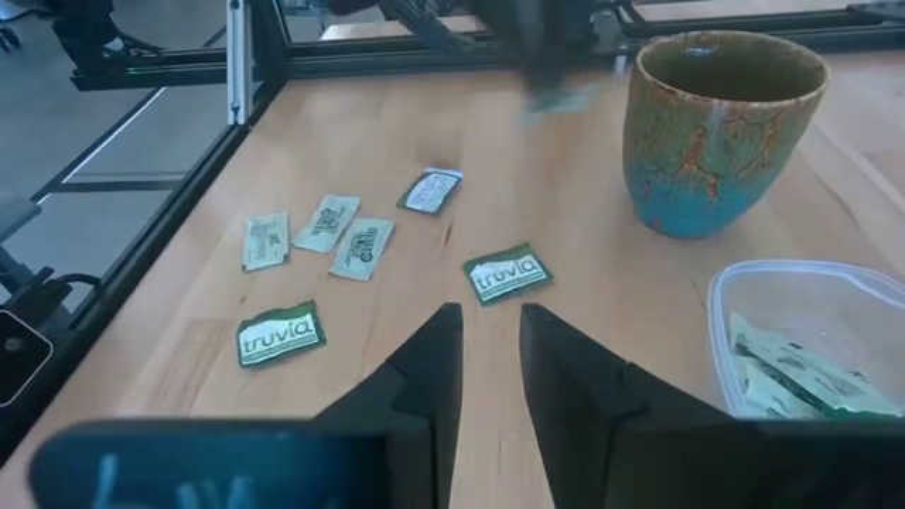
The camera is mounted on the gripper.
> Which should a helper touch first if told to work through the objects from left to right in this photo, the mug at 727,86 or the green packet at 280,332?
The green packet
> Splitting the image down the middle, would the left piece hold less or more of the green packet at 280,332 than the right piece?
More
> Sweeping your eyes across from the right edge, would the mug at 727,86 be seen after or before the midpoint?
Before
